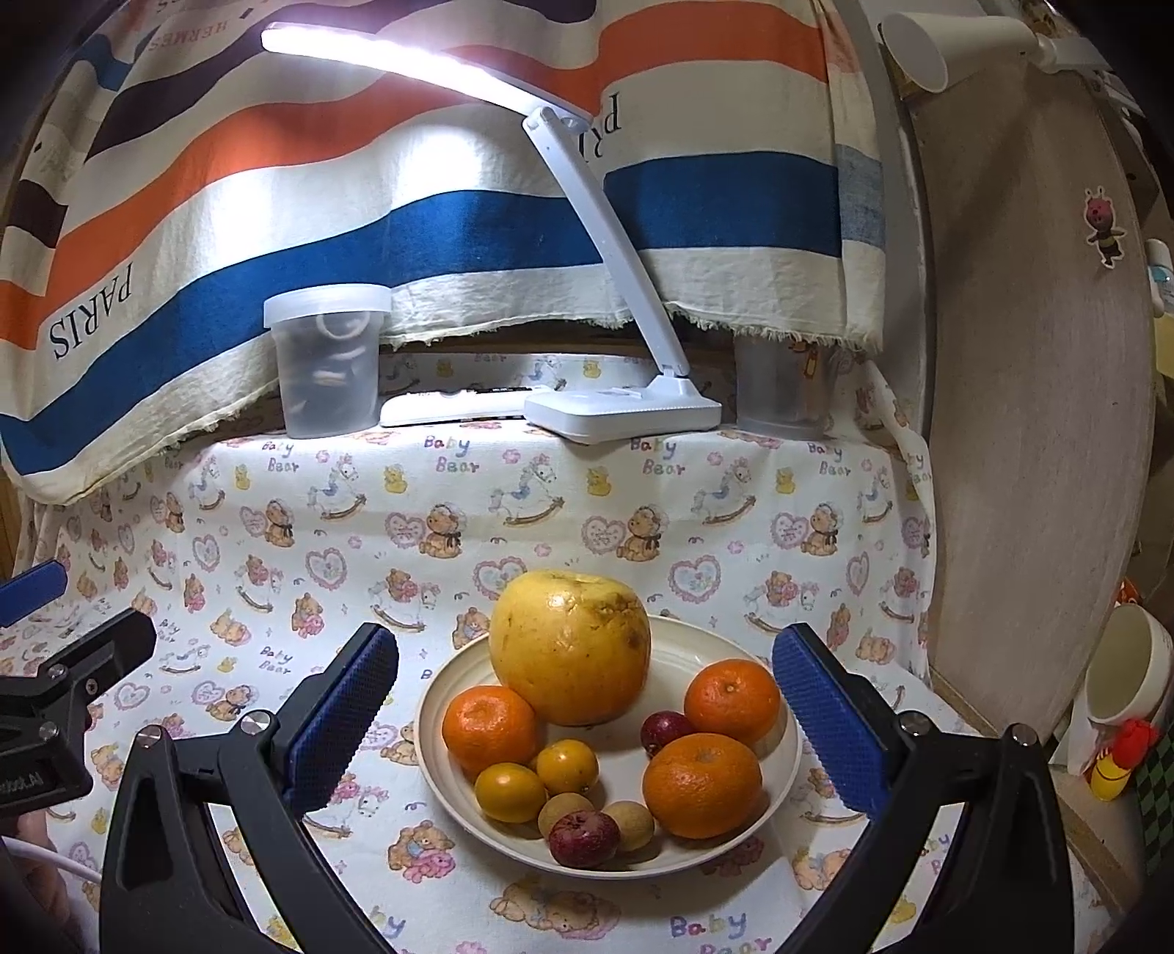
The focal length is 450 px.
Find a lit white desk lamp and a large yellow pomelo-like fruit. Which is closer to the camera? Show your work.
Lit white desk lamp: at (624, 410), depth ≈ 27.2 cm
Large yellow pomelo-like fruit: at (568, 646), depth ≈ 19.8 cm
Comparison: 19.8 < 27.2
Closer: large yellow pomelo-like fruit
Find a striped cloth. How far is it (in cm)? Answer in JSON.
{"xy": [439, 219], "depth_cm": 26.5}
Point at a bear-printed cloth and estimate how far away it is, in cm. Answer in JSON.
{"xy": [307, 528], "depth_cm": 27.8}
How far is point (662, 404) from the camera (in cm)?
29.2
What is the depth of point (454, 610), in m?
0.294
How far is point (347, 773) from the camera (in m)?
0.173
